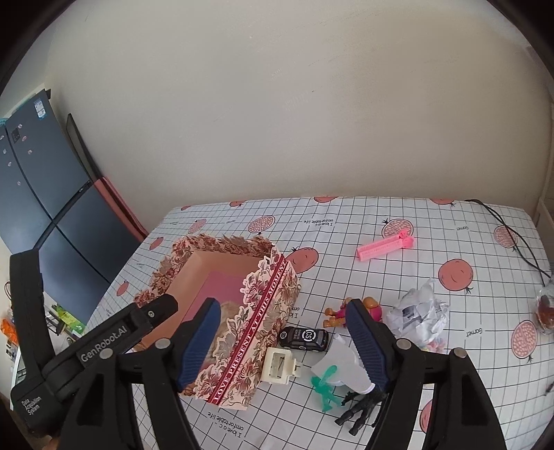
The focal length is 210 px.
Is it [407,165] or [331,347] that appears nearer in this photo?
[331,347]

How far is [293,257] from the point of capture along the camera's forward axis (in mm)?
421

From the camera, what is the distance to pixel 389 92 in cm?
31.6

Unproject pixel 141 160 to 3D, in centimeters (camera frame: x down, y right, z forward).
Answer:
(-41.8, -69.6, 83.4)

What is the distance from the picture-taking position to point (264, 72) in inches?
15.00

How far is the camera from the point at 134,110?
59.2 centimetres

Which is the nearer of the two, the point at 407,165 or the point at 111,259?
the point at 407,165

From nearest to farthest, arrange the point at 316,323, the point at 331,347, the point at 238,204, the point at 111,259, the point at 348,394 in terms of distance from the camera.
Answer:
the point at 348,394 → the point at 331,347 → the point at 316,323 → the point at 238,204 → the point at 111,259

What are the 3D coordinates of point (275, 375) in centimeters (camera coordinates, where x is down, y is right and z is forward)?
(17.4, -0.8, 24.6)

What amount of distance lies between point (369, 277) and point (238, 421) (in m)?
0.31

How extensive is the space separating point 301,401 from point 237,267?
10.43 inches

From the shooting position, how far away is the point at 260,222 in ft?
1.78

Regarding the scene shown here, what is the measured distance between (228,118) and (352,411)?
0.69 m

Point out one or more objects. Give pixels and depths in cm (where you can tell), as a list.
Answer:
- pink sealing clip [384,248]: 33.3 cm
- small pink doll [340,313]
- black toy car [304,339]: 26.7 cm
- glass [545,308]
- cream hair clip [279,365]: 25.4 cm
- dark cabinet [62,222]

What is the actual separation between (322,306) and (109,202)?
5.425 ft

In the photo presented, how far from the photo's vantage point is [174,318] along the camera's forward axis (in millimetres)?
380

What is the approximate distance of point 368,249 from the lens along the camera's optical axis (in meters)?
0.34

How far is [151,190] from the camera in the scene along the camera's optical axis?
998 mm
